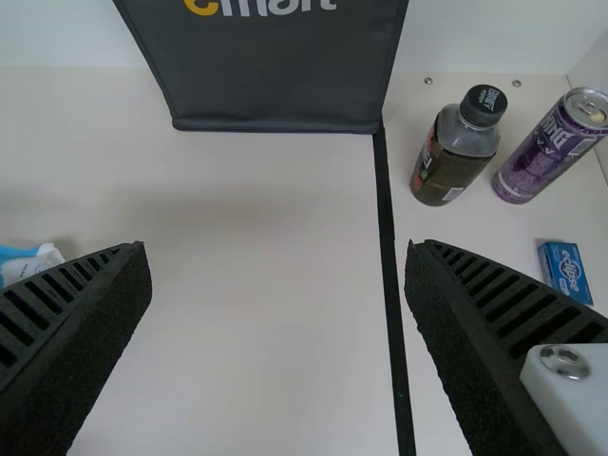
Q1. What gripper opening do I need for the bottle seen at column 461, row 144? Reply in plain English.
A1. The bottle seen at column 461, row 144 is roughly 7.0 centimeters across.

